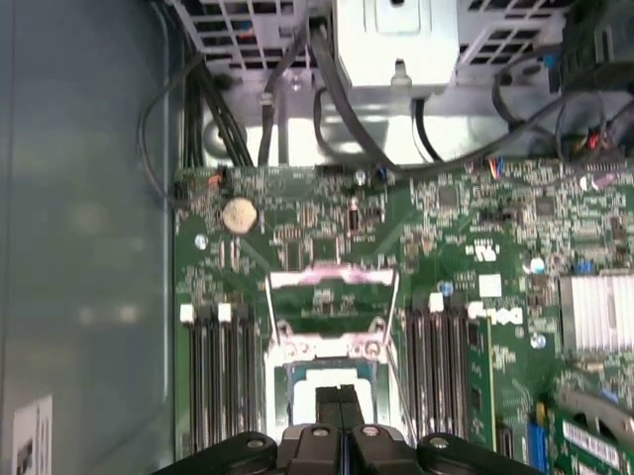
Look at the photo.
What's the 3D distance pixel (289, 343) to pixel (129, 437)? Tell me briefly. About 9 cm, straight-line.
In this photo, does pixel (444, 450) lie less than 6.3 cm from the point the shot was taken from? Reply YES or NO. NO
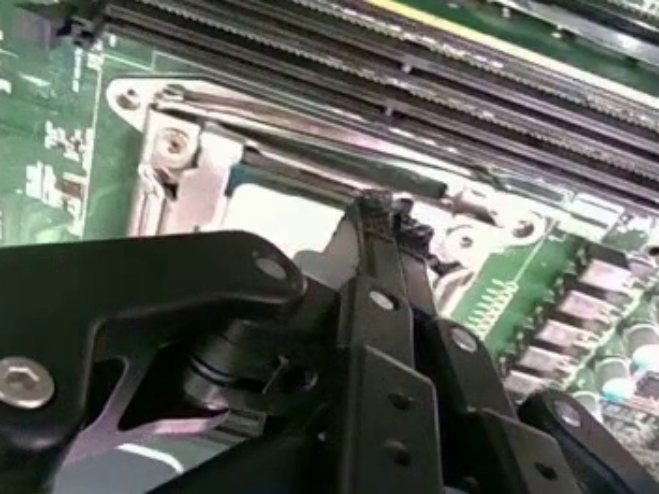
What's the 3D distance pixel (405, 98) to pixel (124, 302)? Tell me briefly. About 9 cm, straight-line.
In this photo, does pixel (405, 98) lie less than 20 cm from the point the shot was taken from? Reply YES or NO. YES
